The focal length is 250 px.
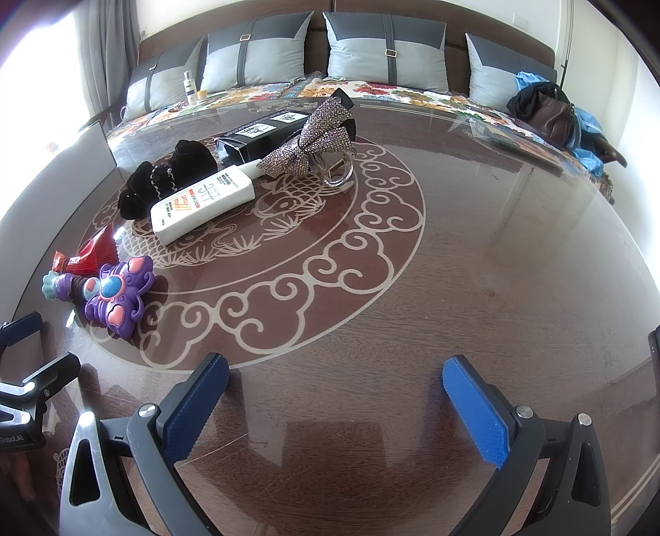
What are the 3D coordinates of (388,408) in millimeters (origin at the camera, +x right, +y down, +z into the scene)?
(24, 56, 102)

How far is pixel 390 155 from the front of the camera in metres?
0.239

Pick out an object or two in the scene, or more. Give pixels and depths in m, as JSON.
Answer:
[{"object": "glossy brown table", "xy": [474, 248], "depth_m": 0.160}]

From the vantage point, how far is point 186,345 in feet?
0.388

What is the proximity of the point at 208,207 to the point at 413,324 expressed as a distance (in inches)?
6.14

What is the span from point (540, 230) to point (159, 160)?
46.8cm

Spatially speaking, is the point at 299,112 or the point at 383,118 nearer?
the point at 299,112

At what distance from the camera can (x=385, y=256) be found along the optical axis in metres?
0.154

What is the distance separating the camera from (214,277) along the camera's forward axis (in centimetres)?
14.5

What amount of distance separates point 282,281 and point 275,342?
37mm

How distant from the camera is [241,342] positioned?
0.396 ft

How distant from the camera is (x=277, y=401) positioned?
104 mm

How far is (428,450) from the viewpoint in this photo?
0.293 ft

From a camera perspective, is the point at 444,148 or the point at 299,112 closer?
the point at 299,112

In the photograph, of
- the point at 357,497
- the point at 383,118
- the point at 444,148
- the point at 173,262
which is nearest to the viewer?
the point at 357,497

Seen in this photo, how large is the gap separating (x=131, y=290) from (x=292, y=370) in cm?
11.3

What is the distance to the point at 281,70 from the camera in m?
0.825

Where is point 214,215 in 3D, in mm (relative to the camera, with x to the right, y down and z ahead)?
(-88, -50, 168)
